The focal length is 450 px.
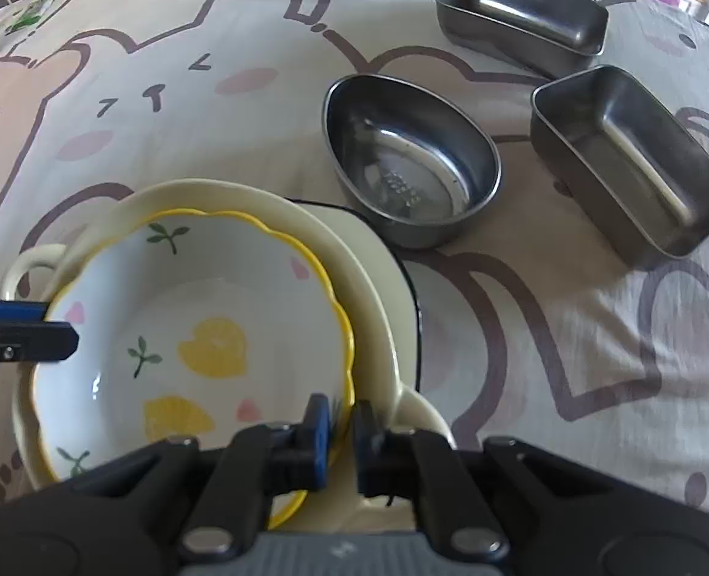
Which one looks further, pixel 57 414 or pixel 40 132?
pixel 40 132

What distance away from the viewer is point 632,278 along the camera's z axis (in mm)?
238

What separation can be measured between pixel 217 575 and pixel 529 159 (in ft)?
0.952

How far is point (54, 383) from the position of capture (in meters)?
0.164

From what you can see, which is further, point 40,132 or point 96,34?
point 96,34

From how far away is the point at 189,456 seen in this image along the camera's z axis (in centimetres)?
7.9

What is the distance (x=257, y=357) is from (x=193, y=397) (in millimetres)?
34

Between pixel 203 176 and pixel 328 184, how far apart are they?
0.084 metres

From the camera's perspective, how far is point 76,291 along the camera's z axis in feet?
0.554

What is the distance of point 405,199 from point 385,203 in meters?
0.012

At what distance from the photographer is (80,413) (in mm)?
165

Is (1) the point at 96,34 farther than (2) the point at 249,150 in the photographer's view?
Yes

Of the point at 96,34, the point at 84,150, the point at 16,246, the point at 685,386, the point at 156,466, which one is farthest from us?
the point at 96,34

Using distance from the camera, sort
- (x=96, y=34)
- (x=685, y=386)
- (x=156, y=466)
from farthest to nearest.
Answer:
(x=96, y=34) → (x=685, y=386) → (x=156, y=466)

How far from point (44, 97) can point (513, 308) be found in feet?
1.484

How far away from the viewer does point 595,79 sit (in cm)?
25.4

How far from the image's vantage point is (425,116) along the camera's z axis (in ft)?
0.830

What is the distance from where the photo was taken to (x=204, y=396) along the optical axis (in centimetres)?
17.5

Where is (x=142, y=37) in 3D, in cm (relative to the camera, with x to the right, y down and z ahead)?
(-20.5, -24.8, 35.7)

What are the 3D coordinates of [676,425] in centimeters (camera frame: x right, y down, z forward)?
(18.6, 7.6, 20.2)

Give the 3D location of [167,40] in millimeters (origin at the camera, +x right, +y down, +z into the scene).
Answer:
(-172, -233, 349)

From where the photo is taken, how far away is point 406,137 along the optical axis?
268mm

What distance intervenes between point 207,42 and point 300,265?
29.5 cm
